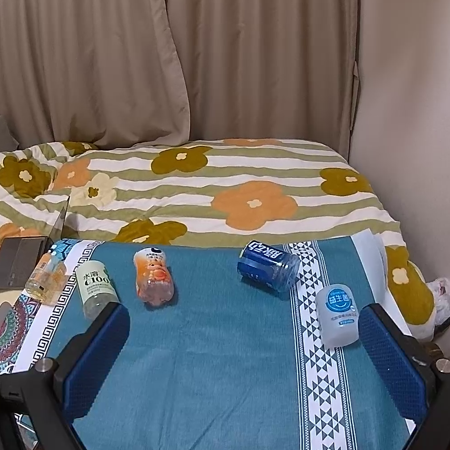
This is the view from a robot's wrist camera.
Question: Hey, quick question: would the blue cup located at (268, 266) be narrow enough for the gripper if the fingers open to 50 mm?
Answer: no

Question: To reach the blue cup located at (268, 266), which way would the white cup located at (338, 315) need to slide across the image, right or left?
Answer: left

